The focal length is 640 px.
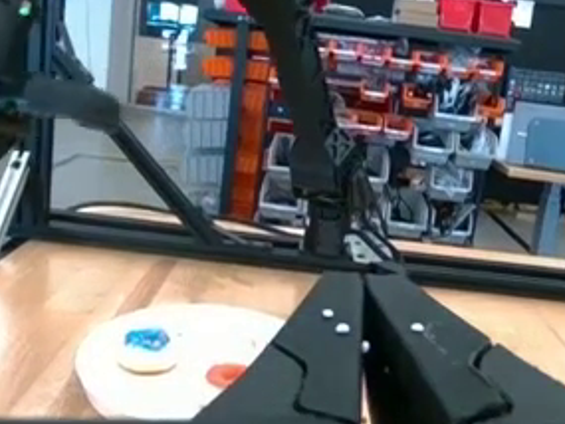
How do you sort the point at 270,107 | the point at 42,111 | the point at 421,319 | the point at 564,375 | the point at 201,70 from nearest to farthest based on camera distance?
the point at 421,319
the point at 42,111
the point at 564,375
the point at 270,107
the point at 201,70

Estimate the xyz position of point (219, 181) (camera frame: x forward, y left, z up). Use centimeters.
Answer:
(292.7, 28.6, 14.3)

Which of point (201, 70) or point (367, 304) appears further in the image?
point (201, 70)

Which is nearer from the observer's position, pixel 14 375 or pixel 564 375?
pixel 14 375

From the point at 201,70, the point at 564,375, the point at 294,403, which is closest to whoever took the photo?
the point at 294,403

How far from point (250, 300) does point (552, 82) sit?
4.12 m

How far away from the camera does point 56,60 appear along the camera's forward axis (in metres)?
0.73

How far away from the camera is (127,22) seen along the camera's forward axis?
4.66m

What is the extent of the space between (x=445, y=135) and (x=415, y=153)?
0.15 m

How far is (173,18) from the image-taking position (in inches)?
181.64

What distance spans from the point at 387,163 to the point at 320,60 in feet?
5.95

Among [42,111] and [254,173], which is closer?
[42,111]

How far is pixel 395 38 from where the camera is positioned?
7.873ft

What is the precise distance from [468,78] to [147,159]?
1.89 m

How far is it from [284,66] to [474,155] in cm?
180.2

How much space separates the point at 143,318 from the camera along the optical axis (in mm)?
558

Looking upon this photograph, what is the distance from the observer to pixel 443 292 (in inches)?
29.84

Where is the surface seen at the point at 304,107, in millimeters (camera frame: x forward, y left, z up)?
(681, -24, 112)

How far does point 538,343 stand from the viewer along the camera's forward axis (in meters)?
0.64

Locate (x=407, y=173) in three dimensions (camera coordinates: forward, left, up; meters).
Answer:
(2.438, -0.479, 0.150)

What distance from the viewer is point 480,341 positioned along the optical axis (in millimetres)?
76

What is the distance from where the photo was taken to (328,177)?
727mm

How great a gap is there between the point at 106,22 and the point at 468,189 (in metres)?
3.33
